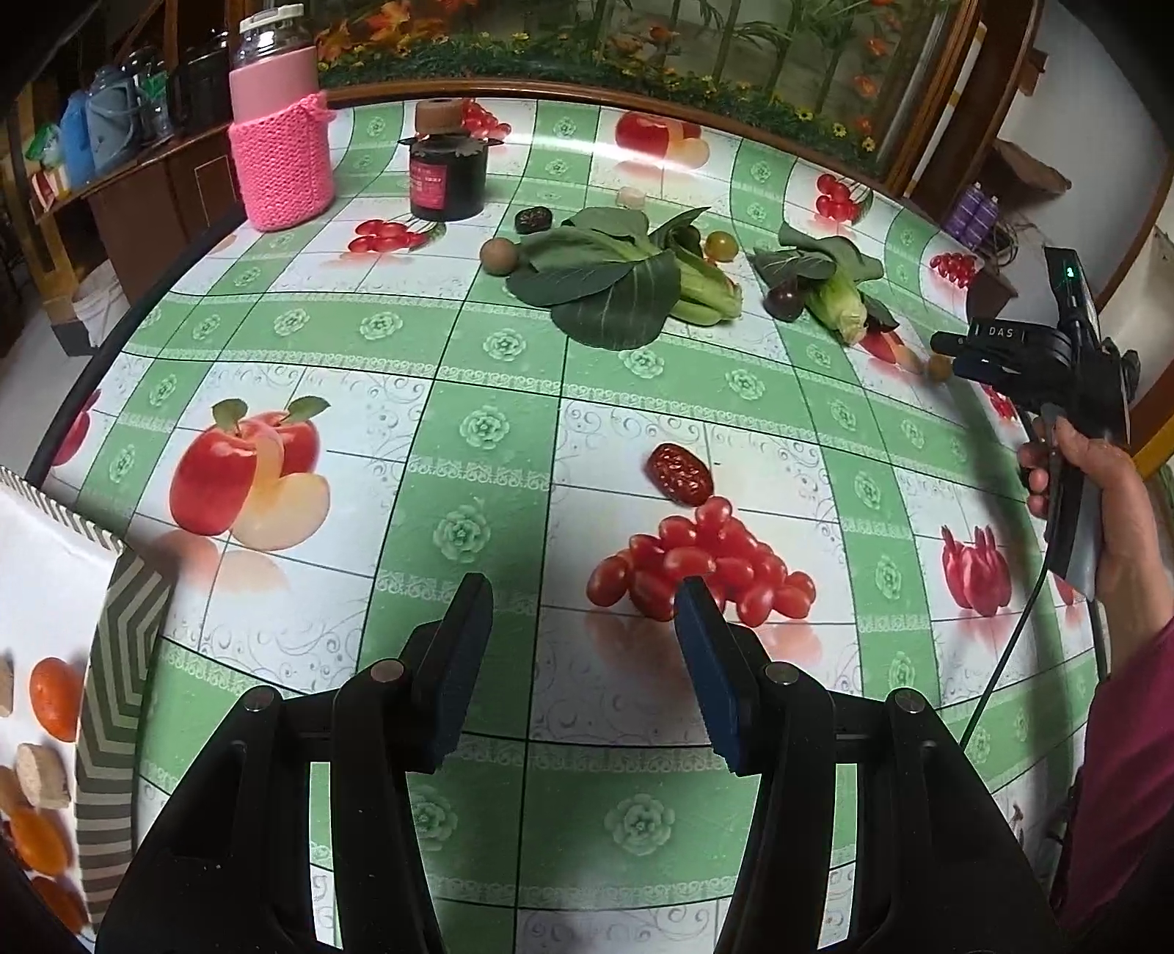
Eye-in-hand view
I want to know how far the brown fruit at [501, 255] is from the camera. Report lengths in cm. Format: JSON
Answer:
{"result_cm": 23.3}
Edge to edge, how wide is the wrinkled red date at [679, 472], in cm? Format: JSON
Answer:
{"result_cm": 2.0}
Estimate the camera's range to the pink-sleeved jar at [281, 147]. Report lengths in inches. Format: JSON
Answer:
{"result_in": 7.7}
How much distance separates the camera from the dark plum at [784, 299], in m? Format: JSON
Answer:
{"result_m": 0.264}
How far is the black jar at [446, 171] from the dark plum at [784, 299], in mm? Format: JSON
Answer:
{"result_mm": 243}
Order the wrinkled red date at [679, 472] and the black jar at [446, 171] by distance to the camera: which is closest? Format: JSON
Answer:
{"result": "wrinkled red date"}
